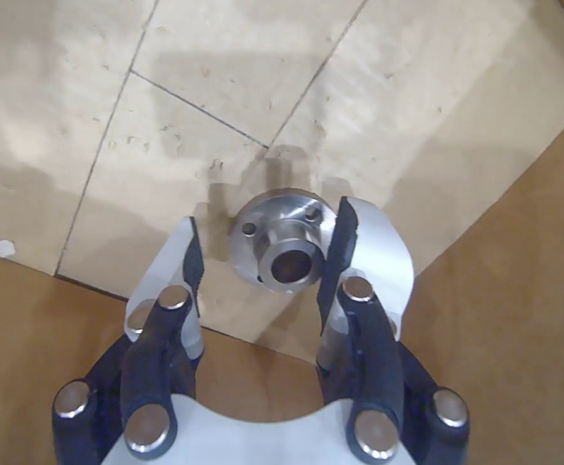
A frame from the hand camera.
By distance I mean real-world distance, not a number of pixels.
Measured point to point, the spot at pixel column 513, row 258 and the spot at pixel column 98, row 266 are 20 centimetres apart.
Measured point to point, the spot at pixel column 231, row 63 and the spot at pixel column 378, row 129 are 7 centimetres apart.
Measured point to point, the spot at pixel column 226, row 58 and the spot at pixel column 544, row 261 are 15 centimetres apart.
